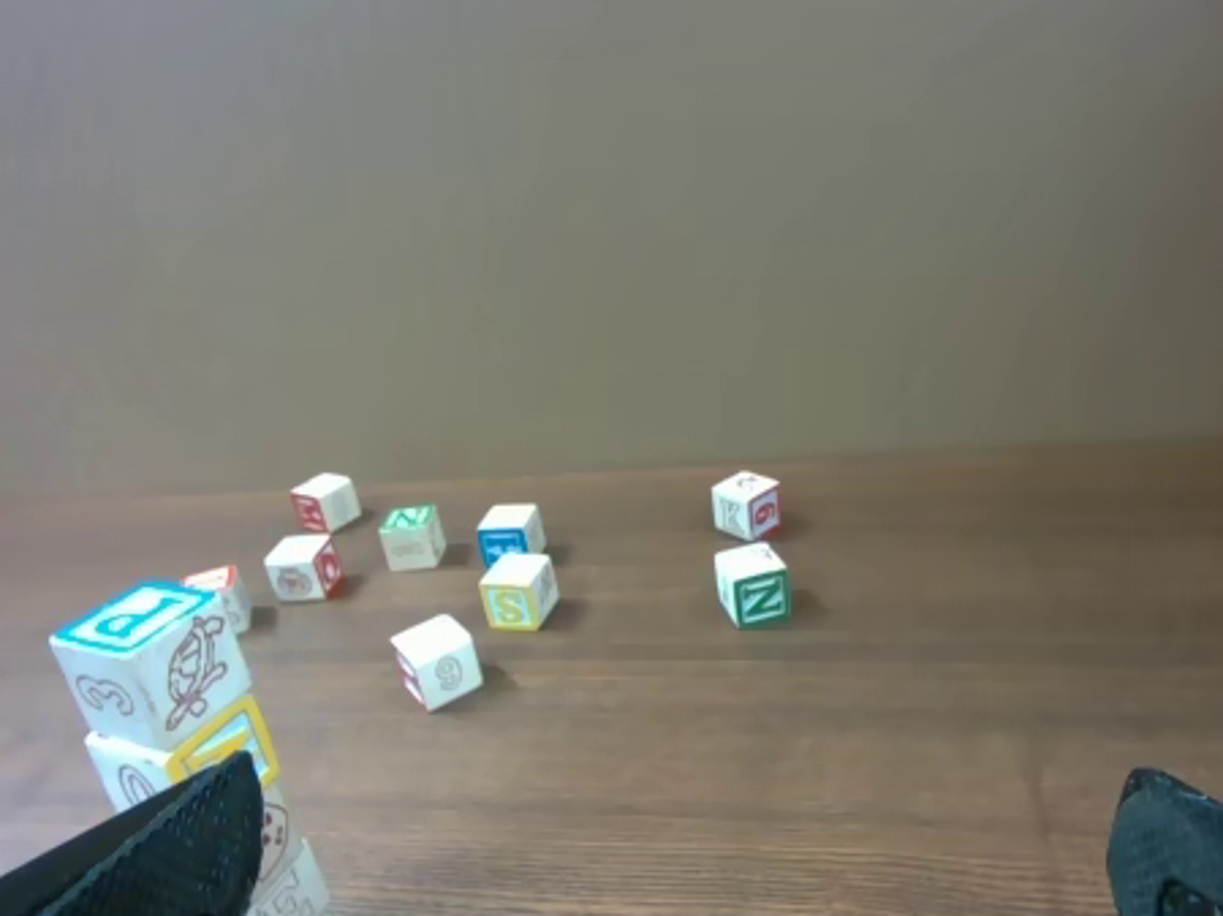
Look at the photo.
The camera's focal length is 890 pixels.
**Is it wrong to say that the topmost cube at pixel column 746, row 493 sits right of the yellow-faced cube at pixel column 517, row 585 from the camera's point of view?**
no

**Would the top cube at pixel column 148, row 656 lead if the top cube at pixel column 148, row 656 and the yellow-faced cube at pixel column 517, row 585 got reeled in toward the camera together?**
yes

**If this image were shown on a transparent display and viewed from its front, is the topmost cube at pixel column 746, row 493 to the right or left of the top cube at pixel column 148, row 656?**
right

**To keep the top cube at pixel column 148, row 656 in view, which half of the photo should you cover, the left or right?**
right

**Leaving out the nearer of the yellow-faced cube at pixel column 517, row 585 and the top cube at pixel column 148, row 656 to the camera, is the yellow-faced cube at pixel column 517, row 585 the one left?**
yes

